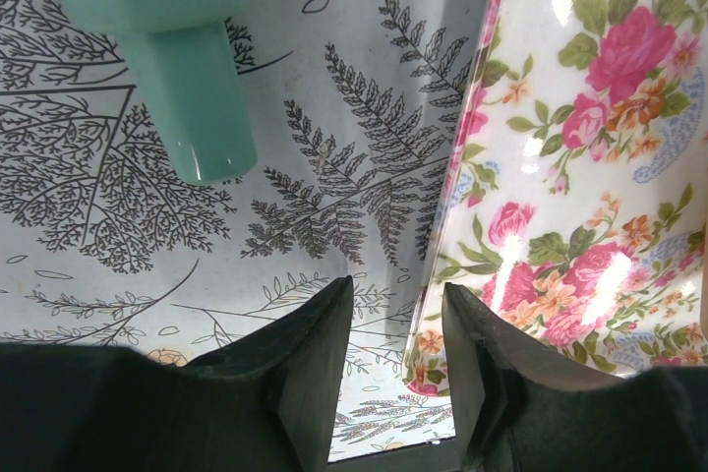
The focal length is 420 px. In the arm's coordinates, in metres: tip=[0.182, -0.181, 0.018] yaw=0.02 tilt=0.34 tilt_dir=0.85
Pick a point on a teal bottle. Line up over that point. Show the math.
Teal bottle: pixel (168, 33)
Going straight down, the gripper lands at: (388, 274)
Error right in the picture: about -0.045 m
Error up in the picture: about 0.089 m
Picture right, in the arm's axes = (cos(yaw), sin(yaw)) = (cos(0.02), sin(0.02)) = (1.000, 0.020)
Picture up, in the arm's axes = (-sin(yaw), cos(yaw)) = (-0.020, 1.000)
Move = error right * picture right + error up * picture up = -0.045 * (1.000, 0.020) + 0.089 * (-0.020, 1.000) = (-0.047, 0.088) m
New position = tip + move = (0.182, -0.181) + (-0.047, 0.088) = (0.135, -0.093) m
Length of the move = sqrt((-0.047)^2 + 0.088^2) = 0.100 m
Lined up before moving (within 0.02 m)? 0.100 >= 0.02, so no
